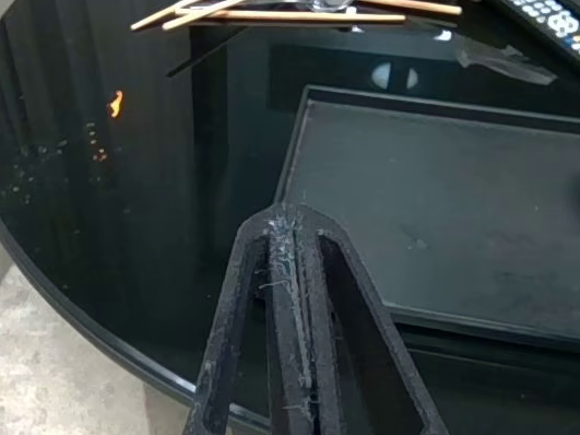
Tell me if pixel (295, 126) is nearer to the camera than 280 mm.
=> No.
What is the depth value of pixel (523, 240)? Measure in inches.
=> The camera is 21.2 in from pixel (523, 240).
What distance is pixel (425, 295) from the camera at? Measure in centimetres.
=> Maybe 49.4 cm.
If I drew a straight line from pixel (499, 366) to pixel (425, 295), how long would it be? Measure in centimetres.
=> Approximately 6.8 cm.
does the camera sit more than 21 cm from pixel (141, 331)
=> Yes.
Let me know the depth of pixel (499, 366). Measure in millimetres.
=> 458 mm from the camera.
